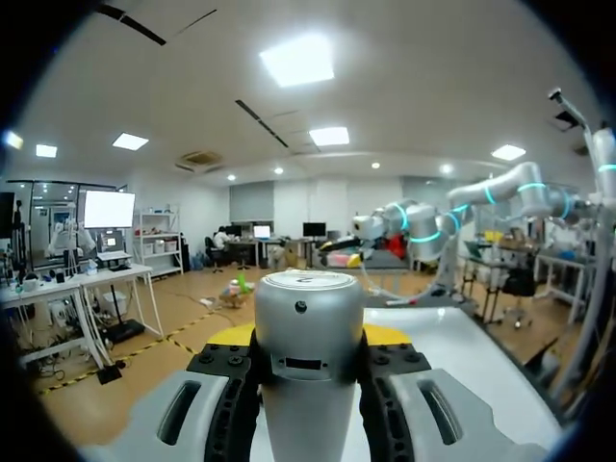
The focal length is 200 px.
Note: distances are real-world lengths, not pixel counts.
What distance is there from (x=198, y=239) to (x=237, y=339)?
18.578ft

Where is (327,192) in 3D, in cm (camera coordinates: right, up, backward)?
(39.1, 121.2, -525.1)

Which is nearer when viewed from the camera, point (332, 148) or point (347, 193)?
point (332, 148)

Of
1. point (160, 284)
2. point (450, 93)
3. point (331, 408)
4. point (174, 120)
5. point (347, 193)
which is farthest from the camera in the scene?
point (347, 193)

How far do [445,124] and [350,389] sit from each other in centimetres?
343.9

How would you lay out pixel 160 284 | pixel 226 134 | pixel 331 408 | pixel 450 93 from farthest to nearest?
pixel 160 284
pixel 226 134
pixel 450 93
pixel 331 408

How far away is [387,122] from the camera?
100.75 inches

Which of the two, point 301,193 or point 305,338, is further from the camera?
point 301,193

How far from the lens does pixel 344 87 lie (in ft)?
5.965

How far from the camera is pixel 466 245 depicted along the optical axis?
2.111 meters

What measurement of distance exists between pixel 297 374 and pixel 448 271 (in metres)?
2.500

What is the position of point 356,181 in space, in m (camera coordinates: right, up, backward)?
(1.143, 1.484, -5.108)

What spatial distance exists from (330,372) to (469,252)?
2.828m

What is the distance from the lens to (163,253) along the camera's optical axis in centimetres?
358.8

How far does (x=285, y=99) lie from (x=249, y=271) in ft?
12.378

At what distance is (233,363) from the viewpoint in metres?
0.062

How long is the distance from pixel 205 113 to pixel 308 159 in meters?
2.446

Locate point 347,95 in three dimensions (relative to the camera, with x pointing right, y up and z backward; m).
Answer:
(0.421, 1.708, -1.988)

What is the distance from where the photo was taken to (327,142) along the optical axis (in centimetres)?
338.1

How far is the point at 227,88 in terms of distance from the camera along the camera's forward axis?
165.7cm

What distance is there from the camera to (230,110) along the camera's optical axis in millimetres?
2129

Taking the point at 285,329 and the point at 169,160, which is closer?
the point at 285,329

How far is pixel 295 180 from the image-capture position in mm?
5372
